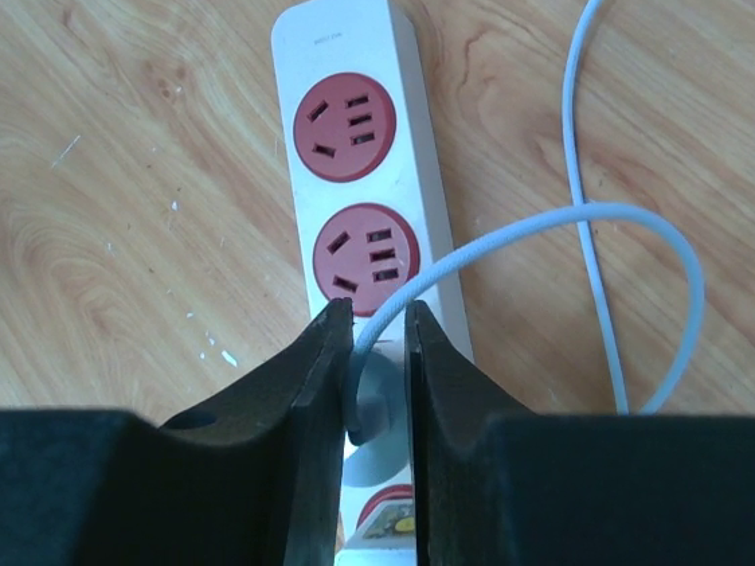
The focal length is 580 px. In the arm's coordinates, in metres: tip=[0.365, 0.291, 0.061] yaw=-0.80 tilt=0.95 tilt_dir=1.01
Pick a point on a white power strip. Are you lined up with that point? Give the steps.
White power strip: pixel (347, 55)
Where the gripper would land, going straight down: (430, 304)
Offset right in the picture: about -0.017 m
Offset up in the picture: about 0.077 m
Picture right, in the arm's axes = (cos(yaw), sin(yaw)) = (cos(-0.80), sin(-0.80)) = (0.697, -0.717)
Picture up, in the arm's axes = (-sin(yaw), cos(yaw)) = (0.717, 0.697)
Move = offset right * picture right + offset up * picture up = -0.017 * (0.697, -0.717) + 0.077 * (0.717, 0.697) = (0.043, 0.066) m
New position = tip + move = (0.365, 0.291) + (0.043, 0.066) = (0.408, 0.357) m
Distance to move = sqrt(0.043^2 + 0.066^2) = 0.079 m
Lined up (within 0.02 m)? 0.079 >= 0.02, so no
